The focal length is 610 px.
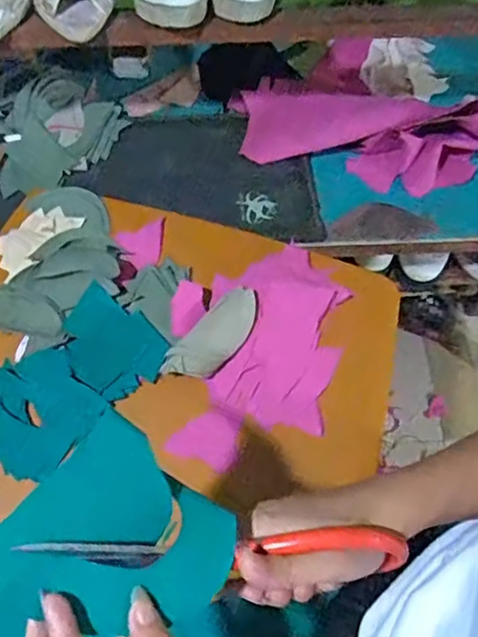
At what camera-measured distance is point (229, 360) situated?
0.64 meters

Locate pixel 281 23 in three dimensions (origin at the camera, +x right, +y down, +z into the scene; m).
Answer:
(0.048, -0.342, 0.696)

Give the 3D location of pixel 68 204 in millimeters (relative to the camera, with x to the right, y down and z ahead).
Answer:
(-215, -144, 751)

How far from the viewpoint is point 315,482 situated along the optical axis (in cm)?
59.3

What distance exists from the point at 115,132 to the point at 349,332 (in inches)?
21.44

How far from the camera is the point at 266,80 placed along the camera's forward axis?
1048mm

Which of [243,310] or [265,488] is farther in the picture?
[243,310]

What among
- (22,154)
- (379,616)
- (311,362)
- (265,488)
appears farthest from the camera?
(22,154)

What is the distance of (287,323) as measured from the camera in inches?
26.18

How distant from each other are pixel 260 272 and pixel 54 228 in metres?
0.26

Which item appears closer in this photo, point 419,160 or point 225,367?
point 225,367

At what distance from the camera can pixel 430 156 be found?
0.94m

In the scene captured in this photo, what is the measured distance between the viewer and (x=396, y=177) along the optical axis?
0.97 meters

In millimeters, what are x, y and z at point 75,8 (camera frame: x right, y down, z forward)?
(-184, -348, 663)

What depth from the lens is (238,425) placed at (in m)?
0.61

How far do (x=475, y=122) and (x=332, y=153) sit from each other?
0.680 ft

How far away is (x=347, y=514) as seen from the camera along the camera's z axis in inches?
13.89

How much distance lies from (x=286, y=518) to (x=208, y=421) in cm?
25.9

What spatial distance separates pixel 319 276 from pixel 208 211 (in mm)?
276

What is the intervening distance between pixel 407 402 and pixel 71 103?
0.98 m

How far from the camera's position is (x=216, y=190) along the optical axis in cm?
89.5

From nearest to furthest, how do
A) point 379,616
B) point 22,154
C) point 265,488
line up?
point 379,616 → point 265,488 → point 22,154
